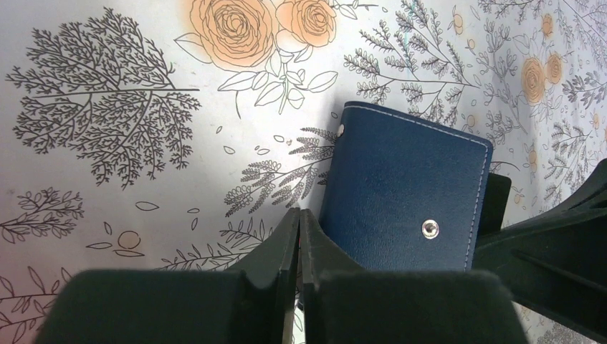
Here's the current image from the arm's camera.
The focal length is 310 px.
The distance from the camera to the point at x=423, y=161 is 145 mm.
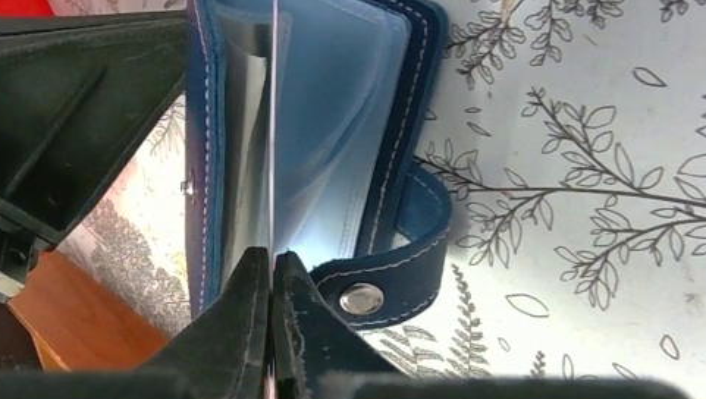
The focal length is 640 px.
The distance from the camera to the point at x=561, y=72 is 128 mm.
